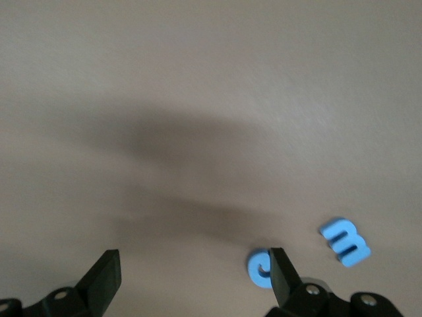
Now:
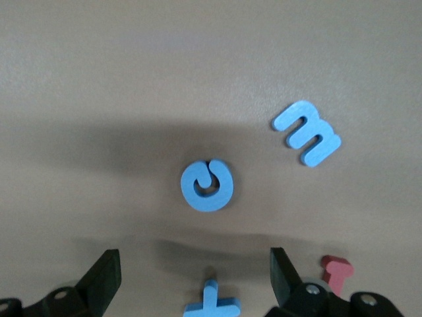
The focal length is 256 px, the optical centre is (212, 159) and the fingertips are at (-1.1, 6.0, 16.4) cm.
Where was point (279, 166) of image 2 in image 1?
[322, 260]
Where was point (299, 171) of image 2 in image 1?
[336, 267]
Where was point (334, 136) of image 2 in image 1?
[366, 247]
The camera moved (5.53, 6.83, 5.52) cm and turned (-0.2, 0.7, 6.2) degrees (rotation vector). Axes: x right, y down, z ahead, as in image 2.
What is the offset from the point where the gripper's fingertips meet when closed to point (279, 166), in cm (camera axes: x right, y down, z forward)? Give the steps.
Same point in image 1: (322, 260)
Lens distortion: small
With the camera's turn undone = (322, 260) rotated by (0.2, -0.7, -6.2) degrees = (328, 246)
Shift in y = 246 - 166 = 80 px
Pixels from centre = 246 - 159 = 87 px
Depth = (focal length * move down - pixels from centre * move ahead) / shift = (256 * 6.83 - 87 * 5.52) / 80 = (1748.48 - 480.24) / 80 = 1268.24 / 80 = 15.9 cm
Right of the camera = (x - centre x) * depth / focal length = (279 - 212) * 15.9 / 256 = 4.2 cm
Down from the camera = (y - centre y) * depth / focal length = (166 - 159) * 15.9 / 256 = 0.4 cm
Offset = (right, down, depth) - fingertips = (4.2, 0.4, 15.9) - (-1.1, 6.0, 16.4) = (5.3, -5.6, -0.5) cm
Would closing now pinch that exact spot? no
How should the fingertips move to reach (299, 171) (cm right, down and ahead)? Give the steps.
Same point in image 1: (336, 267)
Lens distortion: small
With the camera's turn undone = (336, 267) rotated by (0.2, -0.7, -6.2) degrees = (343, 252)
Shift in y = 252 - 171 = 81 px
Pixels from centre = 252 - 159 = 93 px
Depth = (focal length * move down - pixels from centre * move ahead) / shift = (256 * 6.83 - 93 * 5.52) / 81 = (1748.48 - 513.36) / 81 = 1235.12 / 81 = 15.2 cm
Right of the camera = (x - centre x) * depth / focal length = (299 - 212) * 15.2 / 256 = 5.2 cm
Down from the camera = (y - centre y) * depth / focal length = (171 - 159) * 15.2 / 256 = 0.7 cm
Offset = (right, down, depth) - fingertips = (5.2, 0.7, 15.2) - (-1.1, 6.0, 16.4) = (6.3, -5.3, -1.2) cm
Would closing now pinch that exact spot? no
